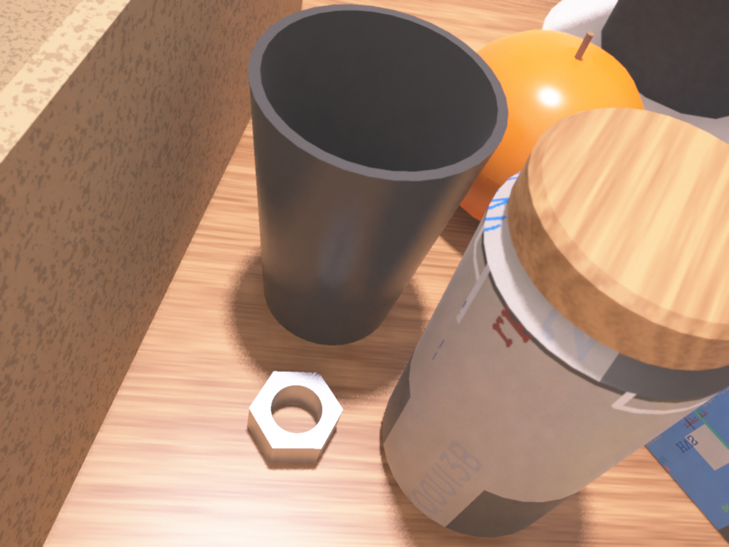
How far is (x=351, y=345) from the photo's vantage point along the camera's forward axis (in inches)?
9.53

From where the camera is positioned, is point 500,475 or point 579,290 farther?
point 500,475

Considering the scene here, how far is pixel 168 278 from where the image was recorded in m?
0.238

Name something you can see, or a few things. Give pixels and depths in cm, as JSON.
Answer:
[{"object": "nut", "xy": [305, 395], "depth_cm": 21.9}, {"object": "cup", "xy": [369, 118], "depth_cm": 22.2}]

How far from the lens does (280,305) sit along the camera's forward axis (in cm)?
22.9

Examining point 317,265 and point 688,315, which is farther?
point 317,265

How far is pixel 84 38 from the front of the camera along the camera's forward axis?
13.2 centimetres

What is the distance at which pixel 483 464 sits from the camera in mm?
166

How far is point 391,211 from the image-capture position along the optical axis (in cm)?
16.8

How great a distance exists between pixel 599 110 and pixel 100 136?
0.354 ft

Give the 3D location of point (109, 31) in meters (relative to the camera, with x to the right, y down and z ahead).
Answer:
(-0.052, -0.050, 0.136)

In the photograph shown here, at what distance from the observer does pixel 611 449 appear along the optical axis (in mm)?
145

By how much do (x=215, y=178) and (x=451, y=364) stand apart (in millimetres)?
147

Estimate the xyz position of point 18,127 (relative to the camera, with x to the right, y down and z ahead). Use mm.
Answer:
(-60, -25, 115)

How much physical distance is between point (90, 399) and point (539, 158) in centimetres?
14.2

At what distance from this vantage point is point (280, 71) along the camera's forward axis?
19.1cm

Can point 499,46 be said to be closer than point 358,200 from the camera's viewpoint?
No

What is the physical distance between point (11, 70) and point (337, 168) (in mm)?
205
